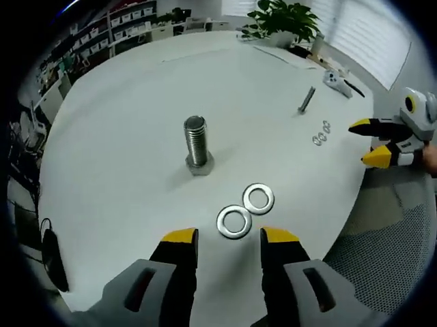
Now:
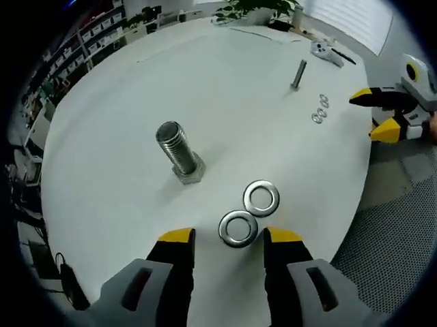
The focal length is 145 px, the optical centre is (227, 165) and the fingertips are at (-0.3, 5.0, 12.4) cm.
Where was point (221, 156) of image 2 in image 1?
[229, 157]
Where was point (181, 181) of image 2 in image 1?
[191, 171]
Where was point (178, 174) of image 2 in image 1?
[190, 164]
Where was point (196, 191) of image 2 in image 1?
[203, 183]
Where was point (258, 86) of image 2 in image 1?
[269, 105]
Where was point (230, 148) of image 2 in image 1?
[238, 153]
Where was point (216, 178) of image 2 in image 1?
[222, 175]
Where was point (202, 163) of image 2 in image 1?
[212, 159]
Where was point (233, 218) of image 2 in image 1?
[230, 212]
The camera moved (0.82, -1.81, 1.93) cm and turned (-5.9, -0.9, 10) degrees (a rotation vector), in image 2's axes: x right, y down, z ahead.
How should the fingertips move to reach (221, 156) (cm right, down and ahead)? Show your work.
Match in image 1: (229, 157)
Lens distortion: small
With the camera's turn undone = (229, 157) rotated by (5.9, 0.9, -10) degrees = (229, 142)
Parallax in y = 142 - 156 = -14 px
Pixels from centre = 142 - 165 = -23 px
Depth = (focal length * move down - pixels from centre * move ahead) / parallax = (145 * (-1.81) - (-23) * 1.93) / (-14) = (-262.45 - (-44.39)) / (-14) = -218.06 / (-14) = 15.6 cm
Right of the camera = (x - centre x) * depth / focal length = (221 - 227) * 15.6 / 145 = -0.6 cm
Down from the camera = (y - centre y) * depth / focal length = (156 - 165) * 15.6 / 145 = -1.0 cm
Offset = (right, down, depth) - fingertips = (-0.6, -1.0, 15.6) - (-0.3, 5.0, 12.4) = (-0.3, -6.0, 3.2) cm
Between the fingers? no
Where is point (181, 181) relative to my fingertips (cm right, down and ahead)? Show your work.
Match in image 1: (191, 171)
Lens distortion: small
With the camera's turn undone = (191, 171) rotated by (5.9, 0.9, -10) degrees = (194, 162)
Parallax in y = 162 - 181 = -19 px
Pixels from centre = 162 - 165 = -3 px
Depth = (focal length * move down - pixels from centre * move ahead) / parallax = (145 * (-1.81) - (-3) * 1.93) / (-19) = (-262.45 - (-5.79)) / (-19) = -256.66 / (-19) = 13.5 cm
Right of the camera ~ -4.5 cm
Down from the camera ~ 1.6 cm
Offset = (right, down, depth) - fingertips = (-4.5, 1.6, 13.5) - (-0.3, 5.0, 12.4) = (-4.2, -3.4, 1.1) cm
Between the fingers? no
